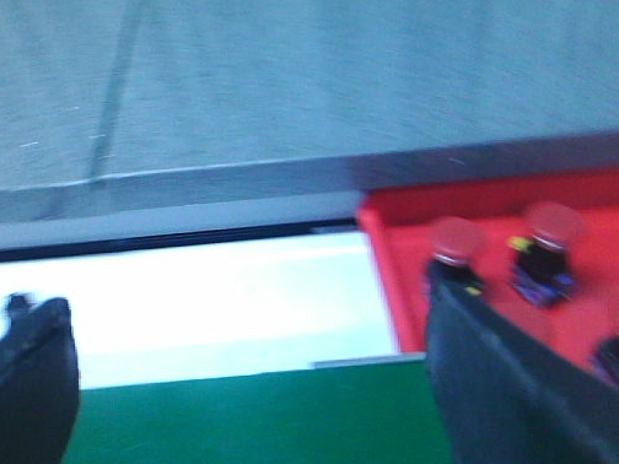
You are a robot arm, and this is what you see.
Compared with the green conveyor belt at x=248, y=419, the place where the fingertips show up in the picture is higher.
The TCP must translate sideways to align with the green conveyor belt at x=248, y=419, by 2 millimeters to the left.
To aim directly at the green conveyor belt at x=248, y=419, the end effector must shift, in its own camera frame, down.
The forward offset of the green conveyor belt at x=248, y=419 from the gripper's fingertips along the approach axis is 173 millimeters.
